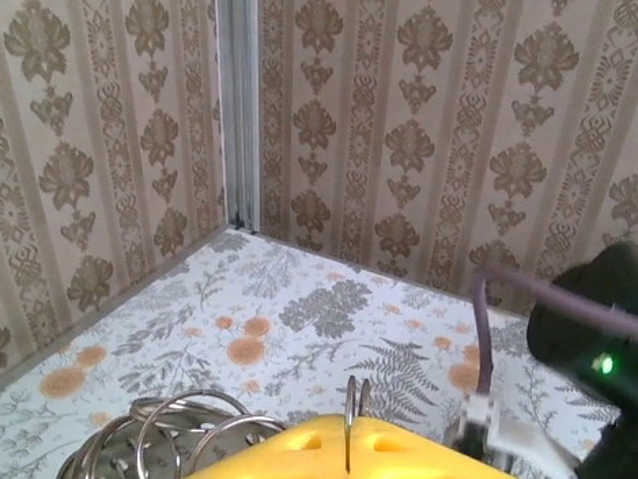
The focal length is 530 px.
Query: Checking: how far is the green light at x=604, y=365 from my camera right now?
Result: That's 230 mm.
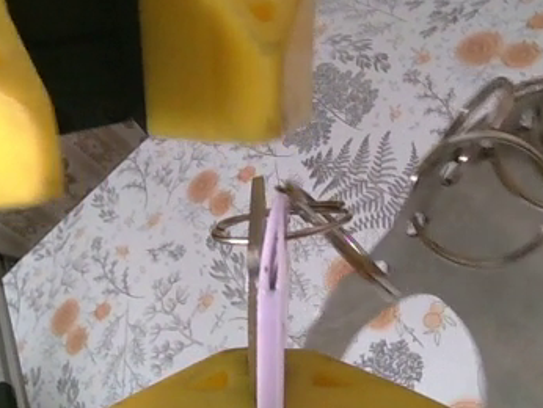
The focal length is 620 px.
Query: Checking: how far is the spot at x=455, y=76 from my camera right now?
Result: That's 545 mm.
